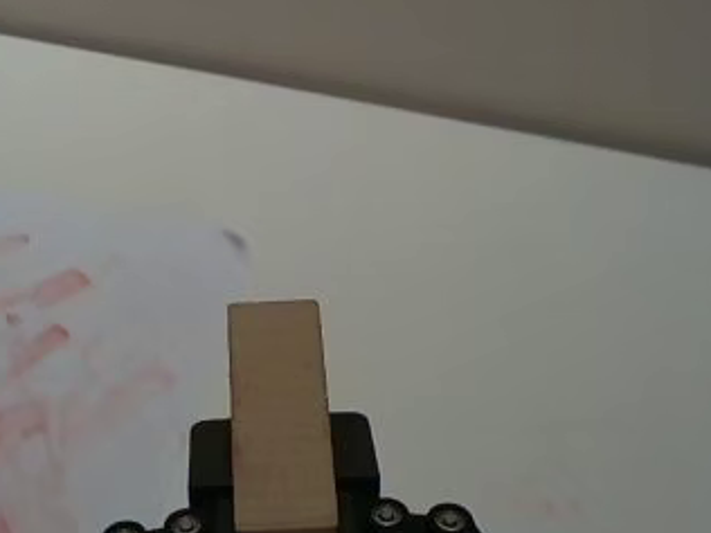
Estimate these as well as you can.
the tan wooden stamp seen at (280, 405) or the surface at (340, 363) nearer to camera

tan wooden stamp seen at (280, 405)

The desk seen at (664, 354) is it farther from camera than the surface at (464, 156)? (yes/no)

No

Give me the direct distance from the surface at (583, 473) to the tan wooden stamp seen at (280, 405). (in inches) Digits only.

6.4

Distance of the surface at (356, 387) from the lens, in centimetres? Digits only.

30.9

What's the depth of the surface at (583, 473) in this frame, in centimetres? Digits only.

29.4

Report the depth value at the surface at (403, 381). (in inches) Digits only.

12.3

